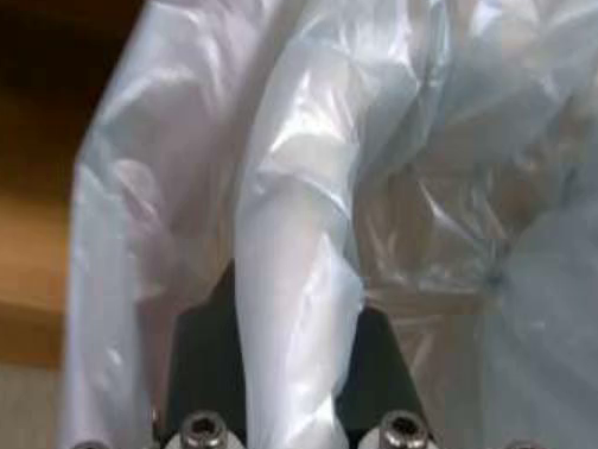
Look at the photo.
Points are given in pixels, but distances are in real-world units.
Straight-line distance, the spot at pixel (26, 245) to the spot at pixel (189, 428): 35.7 centimeters.
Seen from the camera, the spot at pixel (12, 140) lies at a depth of 45.7 centimeters.
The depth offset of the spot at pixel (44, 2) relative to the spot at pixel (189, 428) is 46.8 centimeters.
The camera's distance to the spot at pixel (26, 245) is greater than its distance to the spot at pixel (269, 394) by 30.1 centimeters.
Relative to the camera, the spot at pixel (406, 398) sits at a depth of 10.9 centimeters.
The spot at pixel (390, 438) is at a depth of 9.4 centimeters.
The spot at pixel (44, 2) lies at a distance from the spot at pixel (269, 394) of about 55.6 centimeters.
